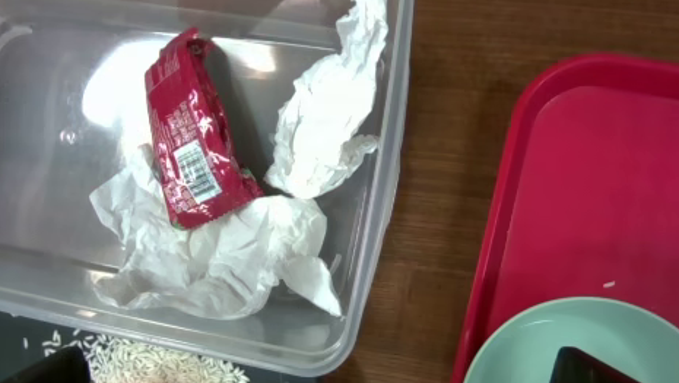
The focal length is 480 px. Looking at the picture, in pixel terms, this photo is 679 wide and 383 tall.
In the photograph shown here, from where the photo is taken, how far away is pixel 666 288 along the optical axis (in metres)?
0.262

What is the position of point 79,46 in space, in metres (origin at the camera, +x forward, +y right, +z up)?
(0.322, -0.179, 0.100)

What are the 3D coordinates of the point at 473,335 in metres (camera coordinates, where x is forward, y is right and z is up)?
(0.260, 0.074, -0.079)

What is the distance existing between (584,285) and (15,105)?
0.384m

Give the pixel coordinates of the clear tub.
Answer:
[18, 160]

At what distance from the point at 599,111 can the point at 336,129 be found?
0.155 meters

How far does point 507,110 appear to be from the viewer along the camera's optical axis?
0.950 ft

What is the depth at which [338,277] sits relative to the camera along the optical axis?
27.5cm

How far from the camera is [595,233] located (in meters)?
0.270

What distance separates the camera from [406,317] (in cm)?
27.9

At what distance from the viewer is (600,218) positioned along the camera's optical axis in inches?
10.65

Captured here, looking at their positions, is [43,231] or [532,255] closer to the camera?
[532,255]

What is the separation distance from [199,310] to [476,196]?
0.556 feet

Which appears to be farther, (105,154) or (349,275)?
(105,154)

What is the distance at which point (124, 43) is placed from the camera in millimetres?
318

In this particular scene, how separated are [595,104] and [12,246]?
0.380 m

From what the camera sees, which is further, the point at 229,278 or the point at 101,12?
the point at 101,12

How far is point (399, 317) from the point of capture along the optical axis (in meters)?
0.279
